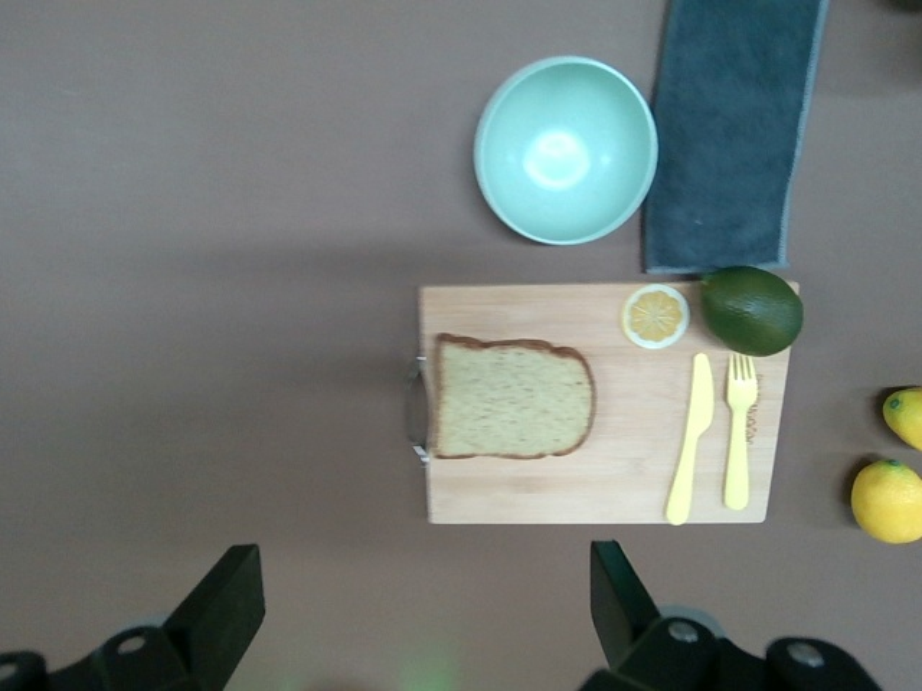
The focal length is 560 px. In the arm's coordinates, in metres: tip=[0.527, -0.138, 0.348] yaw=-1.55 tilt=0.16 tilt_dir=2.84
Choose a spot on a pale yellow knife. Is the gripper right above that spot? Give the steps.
Pale yellow knife: at (702, 380)
Where the gripper would land: (467, 310)
Gap right in the image ≈ 0.213 m
Gap up in the image ≈ -0.065 m
Image right, in the arm's axes = (cos(yaw), sin(yaw)) = (cos(-1.55), sin(-1.55)) = (0.021, -1.000)
Image up, in the arm's axes = (-sin(yaw), cos(yaw)) = (1.000, 0.021)
Move = gap right · image right + gap up · image up = 0.213 · (0.021, -1.000) + (-0.065) · (1.000, 0.021) = (-0.061, -0.214) m
Goal = tip + move = (0.527, -0.138) + (-0.061, -0.214) = (0.466, -0.352) m
Distance to move = √((-0.061)² + (-0.214)²) = 0.223 m
Lined up (within 0.02 m)? 0.223 ≥ 0.02, so no
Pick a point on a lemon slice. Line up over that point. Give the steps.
Lemon slice: at (654, 317)
Where the gripper would land: (467, 310)
Gap right in the image ≈ 0.164 m
Gap up in the image ≈ -0.006 m
Image right, in the arm's axes = (cos(yaw), sin(yaw)) = (cos(-1.55), sin(-1.55)) = (0.021, -1.000)
Image up, in the arm's axes = (-sin(yaw), cos(yaw)) = (1.000, 0.021)
Move = gap right · image right + gap up · image up = 0.164 · (0.021, -1.000) + (-0.006) · (1.000, 0.021) = (-0.003, -0.164) m
Goal = tip + move = (0.527, -0.138) + (-0.003, -0.164) = (0.524, -0.302) m
Distance to move = √((-0.003)² + (-0.164)²) = 0.164 m
Lined up to begin with (within 0.02 m)? 0.164 ≥ 0.02, so no
